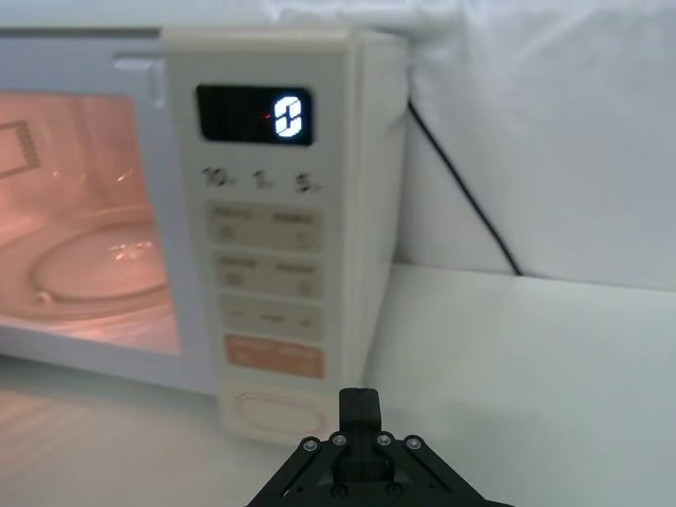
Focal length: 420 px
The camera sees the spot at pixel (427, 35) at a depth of 40.3 cm.
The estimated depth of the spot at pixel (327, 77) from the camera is 16.3 cm.
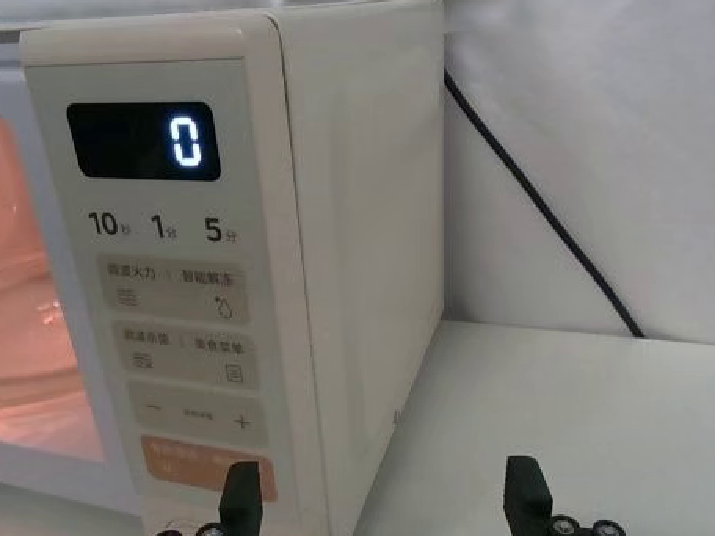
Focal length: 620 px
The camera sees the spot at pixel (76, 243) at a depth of 21.8 cm.
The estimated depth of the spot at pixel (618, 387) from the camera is 42.9 cm.
